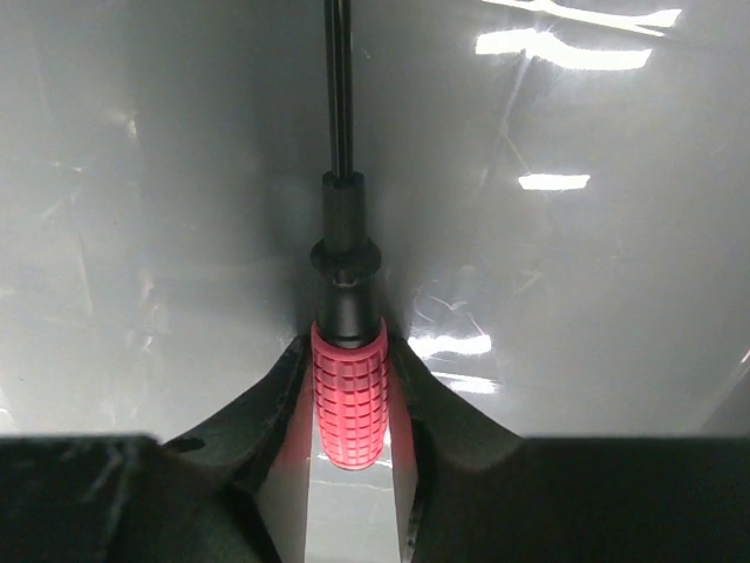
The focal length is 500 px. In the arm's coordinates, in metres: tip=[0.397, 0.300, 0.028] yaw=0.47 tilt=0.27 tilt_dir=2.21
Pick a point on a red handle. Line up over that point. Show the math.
Red handle: pixel (348, 370)
Where the gripper would land: (353, 345)
Offset right in the image: about 0.000 m
Offset up in the image: about 0.009 m, after correcting for the viewing angle (in raw pixels, the point is below the landing spot)
Image right, in the arm's axes = (cos(yaw), sin(yaw)) = (cos(0.47), sin(0.47)) = (0.892, 0.453)
Image up, in the arm's axes = (-sin(yaw), cos(yaw)) = (-0.453, 0.892)
Move = offset right * image right + offset up * image up = 0.000 * (0.892, 0.453) + 0.009 * (-0.453, 0.892) = (-0.004, 0.008) m
Goal = tip + move = (0.397, 0.300) + (-0.004, 0.008) = (0.393, 0.308) m
Distance to move = sqrt((-0.004)^2 + 0.008^2) = 0.009 m
Lined up already (within 0.02 m)? 0.009 < 0.02, so yes
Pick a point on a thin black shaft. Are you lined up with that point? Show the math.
Thin black shaft: pixel (341, 158)
Where the gripper would land: (353, 345)
Offset right in the image: about -0.001 m
Offset up in the image: about 0.061 m
Image right, in the arm's axes = (cos(yaw), sin(yaw)) = (cos(0.47), sin(0.47)) = (0.892, 0.453)
Image up, in the arm's axes = (-sin(yaw), cos(yaw)) = (-0.453, 0.892)
Move = offset right * image right + offset up * image up = -0.001 * (0.892, 0.453) + 0.061 * (-0.453, 0.892) = (-0.029, 0.054) m
Goal = tip + move = (0.397, 0.300) + (-0.029, 0.054) = (0.368, 0.354) m
Distance to move = sqrt((-0.029)^2 + 0.054^2) = 0.061 m
Lined up (within 0.02 m)? 0.061 >= 0.02, so no
